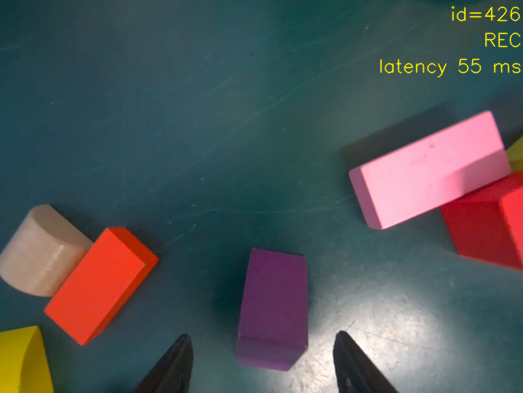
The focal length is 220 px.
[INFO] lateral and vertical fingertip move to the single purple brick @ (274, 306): right: 0.5 centimeters and up: 1.3 centimeters
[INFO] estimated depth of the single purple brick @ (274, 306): 9.4 centimeters
